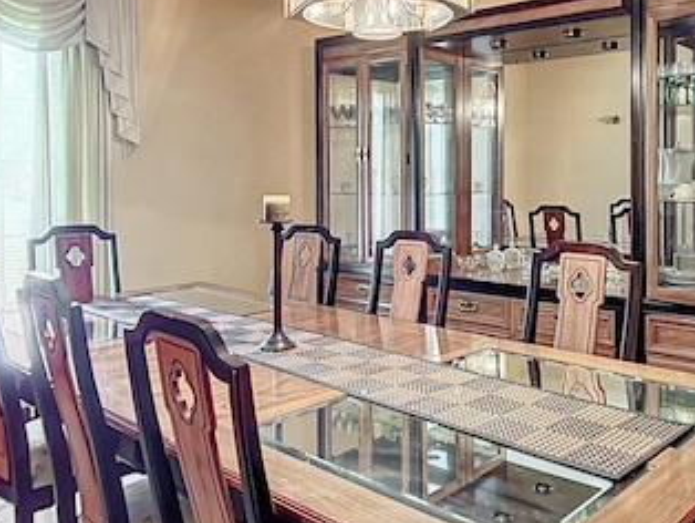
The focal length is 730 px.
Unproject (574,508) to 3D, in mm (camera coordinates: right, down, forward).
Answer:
(391, 417, 1283)

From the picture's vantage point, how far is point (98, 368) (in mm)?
2174

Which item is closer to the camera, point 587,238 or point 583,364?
point 583,364

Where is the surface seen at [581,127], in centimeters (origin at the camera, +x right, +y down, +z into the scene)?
(117, -67, 353)

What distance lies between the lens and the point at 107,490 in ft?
5.40

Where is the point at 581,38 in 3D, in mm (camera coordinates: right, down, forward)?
(1153, -1096, 3429)

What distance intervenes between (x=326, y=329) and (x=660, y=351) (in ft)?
4.64

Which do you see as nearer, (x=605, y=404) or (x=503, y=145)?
(x=605, y=404)

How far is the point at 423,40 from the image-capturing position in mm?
3832

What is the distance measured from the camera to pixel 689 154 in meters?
2.96

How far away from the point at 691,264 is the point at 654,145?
1.72ft

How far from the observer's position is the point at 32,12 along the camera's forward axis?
12.1ft

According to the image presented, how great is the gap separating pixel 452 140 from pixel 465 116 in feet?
0.50

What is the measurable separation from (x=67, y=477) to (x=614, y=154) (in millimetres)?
2661

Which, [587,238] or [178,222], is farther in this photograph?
[178,222]

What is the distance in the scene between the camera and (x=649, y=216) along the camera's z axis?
3037 mm

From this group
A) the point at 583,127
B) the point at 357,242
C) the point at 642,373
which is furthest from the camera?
the point at 357,242

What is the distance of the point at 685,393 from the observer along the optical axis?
188 centimetres

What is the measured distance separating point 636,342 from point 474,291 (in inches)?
48.9

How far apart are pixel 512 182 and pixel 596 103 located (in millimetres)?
614

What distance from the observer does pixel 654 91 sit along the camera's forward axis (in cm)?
298

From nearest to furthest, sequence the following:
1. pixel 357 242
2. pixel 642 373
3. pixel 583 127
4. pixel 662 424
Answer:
pixel 662 424 < pixel 642 373 < pixel 583 127 < pixel 357 242

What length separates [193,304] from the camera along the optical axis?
318 cm
